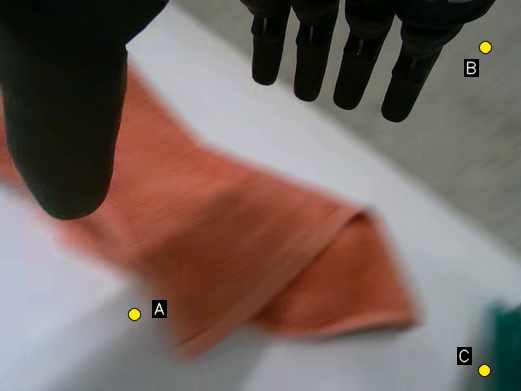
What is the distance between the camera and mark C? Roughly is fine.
Around 11 inches
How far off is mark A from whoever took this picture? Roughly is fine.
Around 7 inches
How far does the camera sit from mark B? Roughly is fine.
Around 19 inches
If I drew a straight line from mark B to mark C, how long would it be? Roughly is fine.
Around 18 inches
